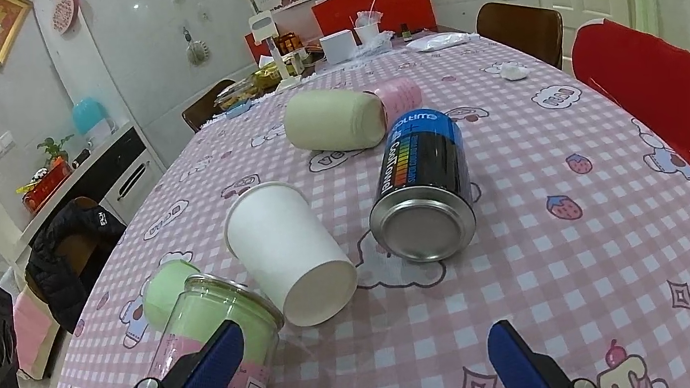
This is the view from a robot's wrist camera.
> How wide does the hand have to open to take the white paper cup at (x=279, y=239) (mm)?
55 mm
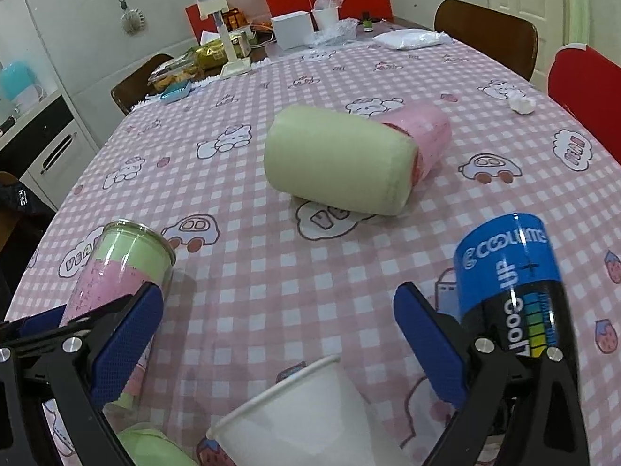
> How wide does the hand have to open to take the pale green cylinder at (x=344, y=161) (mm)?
71 mm
